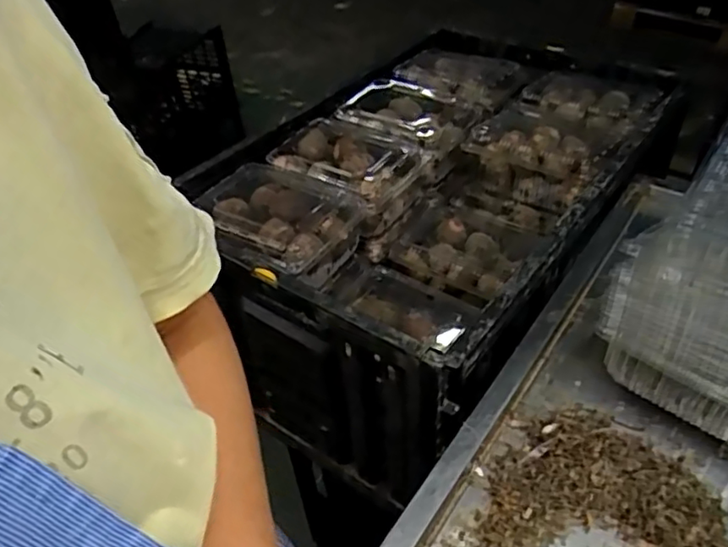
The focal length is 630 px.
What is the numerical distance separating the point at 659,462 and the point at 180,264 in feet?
1.271

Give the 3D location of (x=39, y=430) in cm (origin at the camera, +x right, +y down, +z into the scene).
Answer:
(-9.4, 4.6, 18.4)

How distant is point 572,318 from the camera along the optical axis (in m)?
0.590

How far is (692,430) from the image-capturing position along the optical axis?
1.587 ft

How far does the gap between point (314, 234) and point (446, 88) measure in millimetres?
341

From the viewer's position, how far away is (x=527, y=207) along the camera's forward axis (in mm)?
749

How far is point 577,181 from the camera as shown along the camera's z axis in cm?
69.6

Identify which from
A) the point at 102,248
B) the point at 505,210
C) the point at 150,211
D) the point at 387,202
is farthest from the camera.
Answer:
the point at 505,210

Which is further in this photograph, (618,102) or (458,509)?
(618,102)

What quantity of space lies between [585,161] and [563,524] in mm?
417

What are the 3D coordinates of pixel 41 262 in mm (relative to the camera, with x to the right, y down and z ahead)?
(-108, -3, 215)

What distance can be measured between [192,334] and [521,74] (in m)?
0.700

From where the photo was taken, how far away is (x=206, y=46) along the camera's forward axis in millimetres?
2185

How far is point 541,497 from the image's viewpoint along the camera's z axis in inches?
17.52

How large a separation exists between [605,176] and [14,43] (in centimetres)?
56.3

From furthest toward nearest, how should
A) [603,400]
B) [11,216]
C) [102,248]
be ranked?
[603,400] → [102,248] → [11,216]

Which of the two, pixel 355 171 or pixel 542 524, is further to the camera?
pixel 355 171

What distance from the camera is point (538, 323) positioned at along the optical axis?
1.853 ft

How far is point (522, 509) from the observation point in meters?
0.441

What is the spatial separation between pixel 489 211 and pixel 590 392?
0.308m

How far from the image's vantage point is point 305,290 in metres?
0.547

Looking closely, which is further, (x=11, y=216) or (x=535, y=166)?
(x=535, y=166)

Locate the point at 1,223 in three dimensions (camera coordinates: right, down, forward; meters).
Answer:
(-0.114, -0.015, 0.203)
